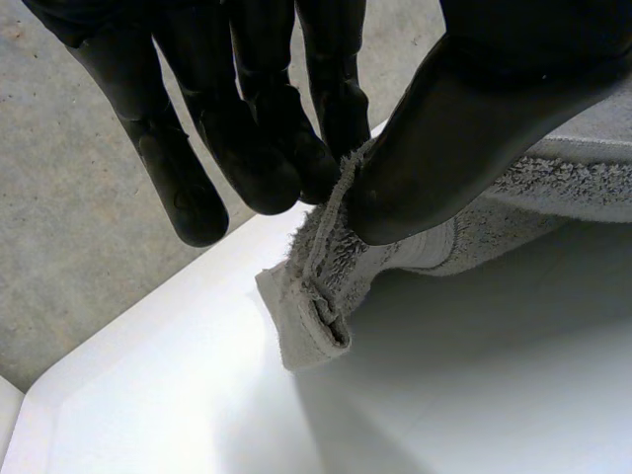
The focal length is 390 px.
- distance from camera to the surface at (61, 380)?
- approximately 0.541 metres
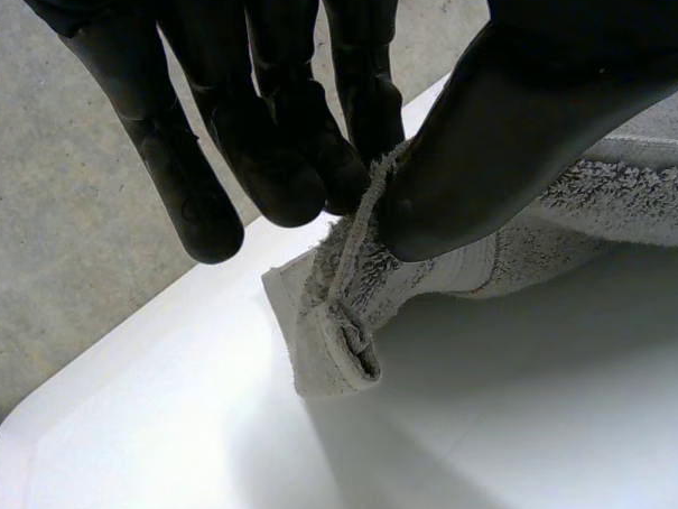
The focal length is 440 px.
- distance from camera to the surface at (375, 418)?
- approximately 0.253 metres
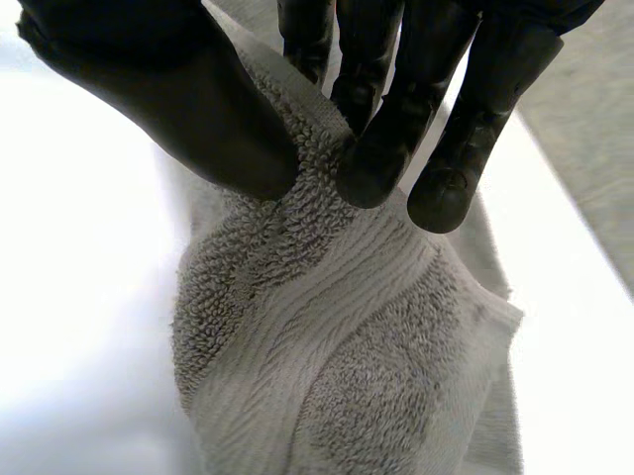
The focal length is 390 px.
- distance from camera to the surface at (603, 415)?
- approximately 0.398 metres
